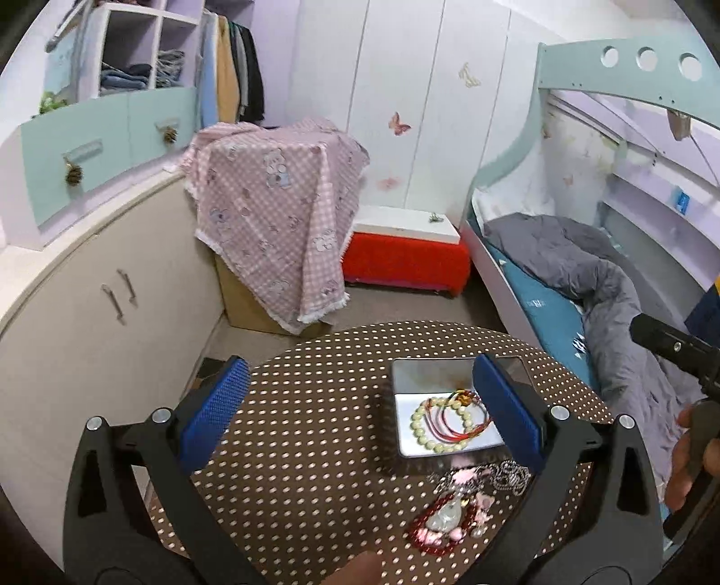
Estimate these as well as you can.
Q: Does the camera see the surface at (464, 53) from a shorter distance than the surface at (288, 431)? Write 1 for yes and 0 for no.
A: 0
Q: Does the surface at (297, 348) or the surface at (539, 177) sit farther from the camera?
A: the surface at (539, 177)
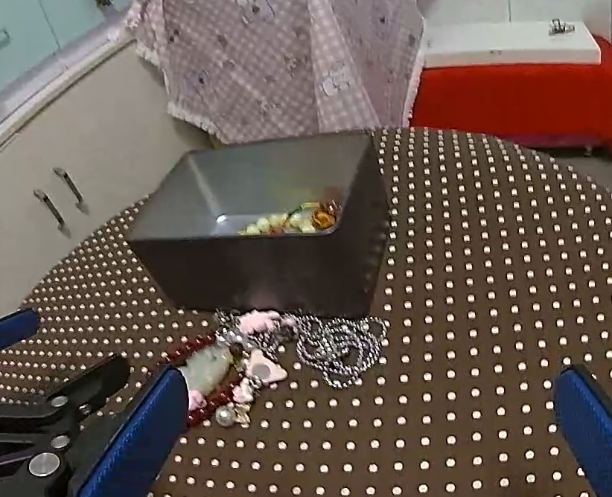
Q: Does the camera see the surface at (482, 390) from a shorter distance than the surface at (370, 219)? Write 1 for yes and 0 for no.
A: 1
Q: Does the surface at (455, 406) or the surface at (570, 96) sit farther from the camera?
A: the surface at (570, 96)
